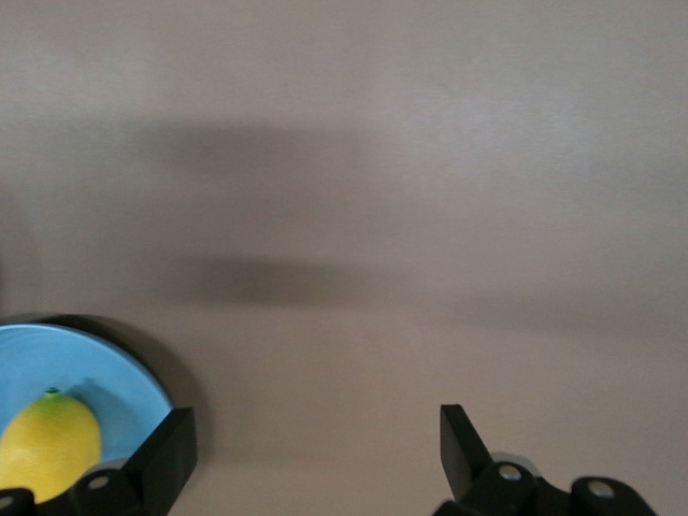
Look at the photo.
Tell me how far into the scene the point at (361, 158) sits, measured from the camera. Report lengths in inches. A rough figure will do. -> About 11 inches.
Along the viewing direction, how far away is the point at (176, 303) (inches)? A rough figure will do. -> About 12 inches.
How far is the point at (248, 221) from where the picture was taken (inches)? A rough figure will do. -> About 12 inches.
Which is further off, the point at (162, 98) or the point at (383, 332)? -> The point at (383, 332).
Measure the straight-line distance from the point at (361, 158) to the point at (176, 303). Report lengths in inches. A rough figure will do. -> About 7 inches.
